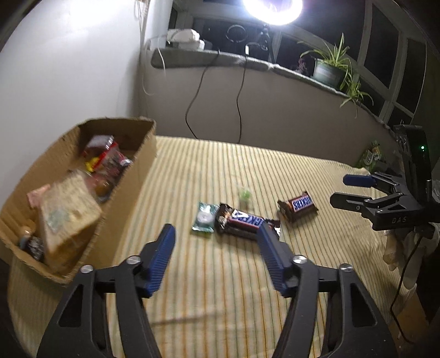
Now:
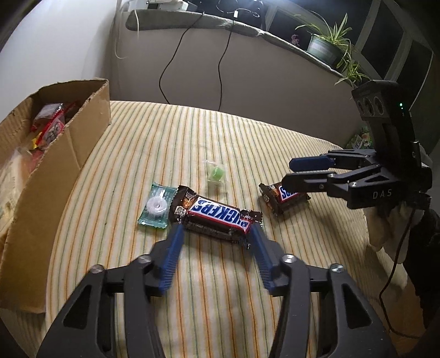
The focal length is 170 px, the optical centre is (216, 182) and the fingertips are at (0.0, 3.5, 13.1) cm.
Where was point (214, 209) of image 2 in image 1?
[246, 218]
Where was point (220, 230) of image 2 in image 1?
[252, 232]
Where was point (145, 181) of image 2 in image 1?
[193, 200]
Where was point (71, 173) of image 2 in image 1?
[134, 193]
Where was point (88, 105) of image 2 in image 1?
[147, 142]
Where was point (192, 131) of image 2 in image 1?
[223, 163]
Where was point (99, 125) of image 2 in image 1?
[151, 157]
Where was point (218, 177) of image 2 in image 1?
[247, 197]
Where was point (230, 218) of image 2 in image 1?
[257, 223]
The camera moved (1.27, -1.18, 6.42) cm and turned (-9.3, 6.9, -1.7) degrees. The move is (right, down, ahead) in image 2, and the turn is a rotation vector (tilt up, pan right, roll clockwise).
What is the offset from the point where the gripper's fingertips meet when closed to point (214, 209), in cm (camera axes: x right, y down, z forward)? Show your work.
In image 1: (246, 218)
Lens distortion: small
With the camera's turn undone = (246, 218) rotated by (9.3, -6.9, 1.7) degrees = (224, 190)
Disparity in y = 190 - 209 = -19 px
Pixels from centre = 190 - 182 = 8 px
Depth = (focal length * move down - pixels from centre * move ahead) / disparity = (170 * (-1.18) - 8 * 6.42) / (-19) = (-200.6 - 51.36) / (-19) = -251.96 / (-19) = 13.3 cm
Right of the camera = (x - centre x) * depth / focal length = (214 - 216) * 13.3 / 170 = -0.2 cm
Down from the camera = (y - centre y) * depth / focal length = (209 - 182) * 13.3 / 170 = 2.1 cm
Offset = (right, down, depth) - fingertips = (-0.2, 2.1, 13.3) - (0.0, 3.5, 13.1) = (-0.2, -1.4, 0.2) cm
Is that point where the fingertips would close? maybe
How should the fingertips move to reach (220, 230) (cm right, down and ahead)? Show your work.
In image 1: (252, 232)
Lens distortion: too large to triangulate
Depth by eye ~ 13.2 cm
Right of the camera = (x - centre x) * depth / focal length = (220 - 216) * 13.2 / 170 = 0.3 cm
Down from the camera = (y - centre y) * depth / focal length = (230 - 182) * 13.2 / 170 = 3.7 cm
Offset = (right, down, depth) - fingertips = (0.3, 3.7, 13.2) - (0.0, 3.5, 13.1) = (0.3, 0.2, 0.1) cm
Is that point where the fingertips would close? yes
